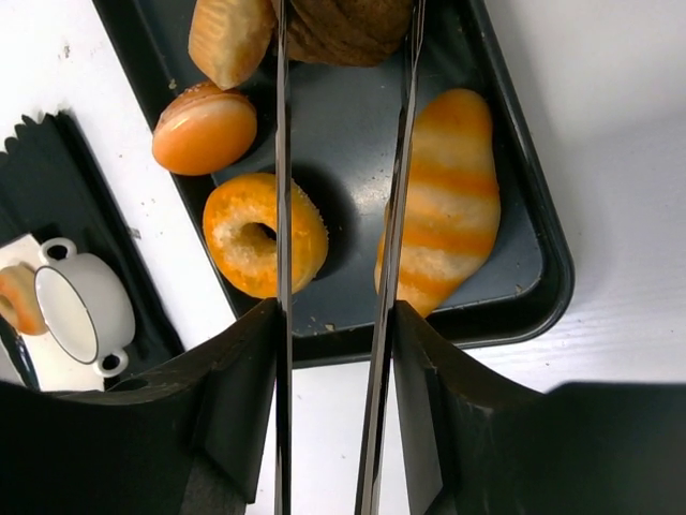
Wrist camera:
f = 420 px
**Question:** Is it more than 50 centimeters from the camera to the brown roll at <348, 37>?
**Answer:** nope

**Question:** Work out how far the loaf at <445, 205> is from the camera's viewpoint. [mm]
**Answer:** 203 millimeters

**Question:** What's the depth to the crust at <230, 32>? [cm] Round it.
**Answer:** 21 centimeters

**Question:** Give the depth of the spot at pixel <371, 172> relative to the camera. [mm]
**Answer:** 257 millimeters

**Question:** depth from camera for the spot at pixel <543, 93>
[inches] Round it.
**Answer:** 8 inches

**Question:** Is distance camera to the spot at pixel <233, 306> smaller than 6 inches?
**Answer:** nope

